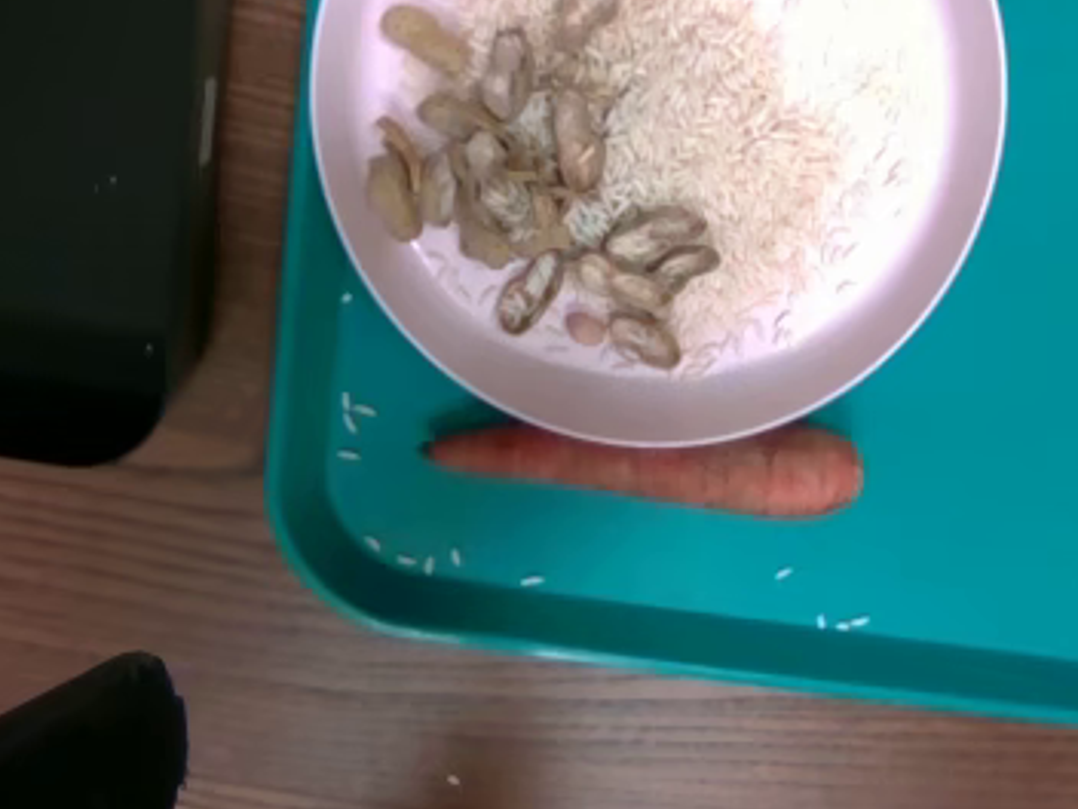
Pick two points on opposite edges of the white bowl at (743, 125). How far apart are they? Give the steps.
Physical size ≈ 18.8 cm
Endpoints: (313, 125), (1002, 125)
Size in the image = 1002 - 313 = 689 px
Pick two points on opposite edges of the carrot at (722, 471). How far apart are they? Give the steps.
Physical size ≈ 11.7 cm
Endpoints: (467, 471), (862, 471)
Size in the image = 862 - 467 = 395 px
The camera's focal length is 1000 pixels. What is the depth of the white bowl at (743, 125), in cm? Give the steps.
Depth = focal length * physical size / size in the image = 1000 * 18.8 / 689 = 27.3 cm
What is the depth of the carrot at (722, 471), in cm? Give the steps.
Depth = focal length * physical size / size in the image = 1000 * 11.7 / 395 = 29.6 cm
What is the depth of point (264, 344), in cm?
29.7
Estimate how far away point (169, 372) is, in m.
0.276
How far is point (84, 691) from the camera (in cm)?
8.2
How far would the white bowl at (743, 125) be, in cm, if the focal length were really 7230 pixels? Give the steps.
Depth = focal length * physical size / size in the image = 7230 * 18.8 / 689 = 197.3 cm
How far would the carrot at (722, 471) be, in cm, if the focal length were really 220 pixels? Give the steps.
Depth = focal length * physical size / size in the image = 220 * 11.7 / 395 = 6.5 cm
